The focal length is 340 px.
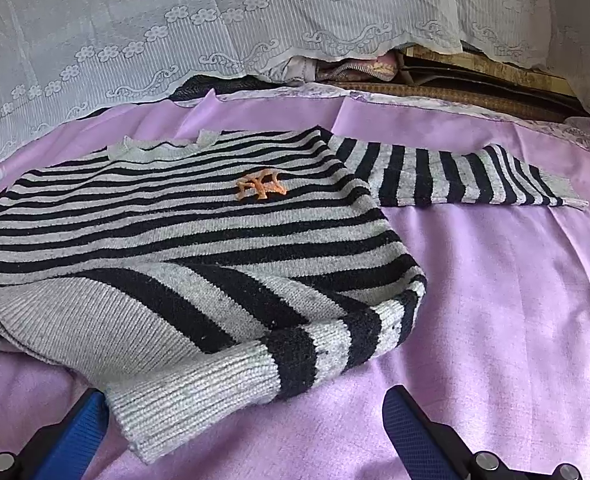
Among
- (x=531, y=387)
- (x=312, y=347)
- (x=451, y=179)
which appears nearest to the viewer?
(x=312, y=347)

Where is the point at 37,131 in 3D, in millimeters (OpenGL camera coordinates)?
(-618, 303, -639)

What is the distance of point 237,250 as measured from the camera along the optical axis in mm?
219

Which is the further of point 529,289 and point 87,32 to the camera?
point 87,32

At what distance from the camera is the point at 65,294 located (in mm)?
157

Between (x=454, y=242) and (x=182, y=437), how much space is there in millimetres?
216

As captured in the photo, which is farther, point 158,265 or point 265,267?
point 265,267

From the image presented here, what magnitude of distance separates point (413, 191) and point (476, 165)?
9.3 cm

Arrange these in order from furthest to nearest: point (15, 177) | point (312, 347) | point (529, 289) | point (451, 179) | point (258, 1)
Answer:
point (258, 1), point (15, 177), point (451, 179), point (529, 289), point (312, 347)

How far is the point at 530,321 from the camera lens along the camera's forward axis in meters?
0.171

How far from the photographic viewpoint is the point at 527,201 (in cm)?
27.8

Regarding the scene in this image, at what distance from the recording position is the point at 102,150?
0.416 m

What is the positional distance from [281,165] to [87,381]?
0.272 m

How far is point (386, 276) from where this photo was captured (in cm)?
19.2

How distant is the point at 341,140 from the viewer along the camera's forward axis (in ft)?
1.244

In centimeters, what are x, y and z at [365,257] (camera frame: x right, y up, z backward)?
(4.4, -1.0, -20.7)

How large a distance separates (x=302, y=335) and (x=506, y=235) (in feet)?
0.723

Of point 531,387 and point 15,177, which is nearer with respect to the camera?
point 531,387

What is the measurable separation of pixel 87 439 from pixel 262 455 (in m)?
0.067

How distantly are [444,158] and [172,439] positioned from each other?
14.81 inches

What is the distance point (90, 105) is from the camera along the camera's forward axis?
2.135ft

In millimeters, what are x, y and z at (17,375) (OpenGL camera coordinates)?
(-168, -77, -143)

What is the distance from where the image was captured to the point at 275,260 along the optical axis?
209 mm
